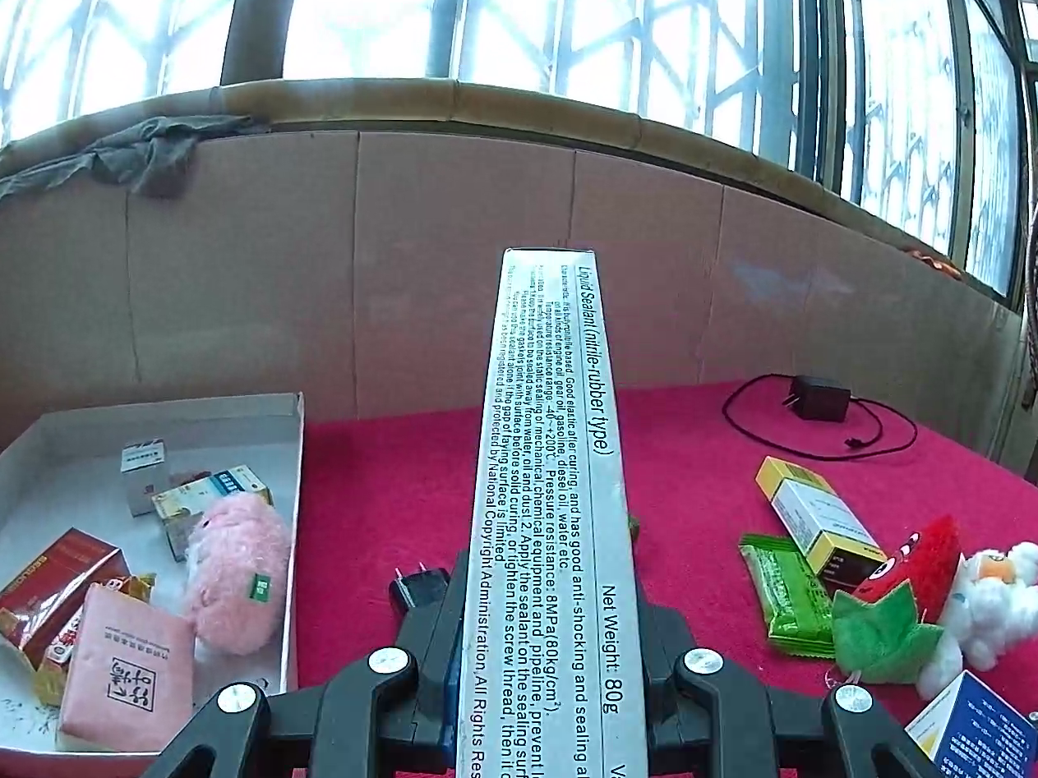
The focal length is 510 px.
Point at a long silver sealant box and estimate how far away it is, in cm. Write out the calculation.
Pixel: (558, 517)
Edge pixels: (465, 609), (636, 609)
Apparent size = 636 - 465 = 171 px
Actual size: about 2.8 cm
Depth = focal length * actual size / apparent size = 510 * 2.8 / 171 = 8.4 cm
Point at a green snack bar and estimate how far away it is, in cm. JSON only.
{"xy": [795, 609], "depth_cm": 22.8}
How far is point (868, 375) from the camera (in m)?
0.797
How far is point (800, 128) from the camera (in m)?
0.697
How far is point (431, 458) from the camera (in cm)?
37.5
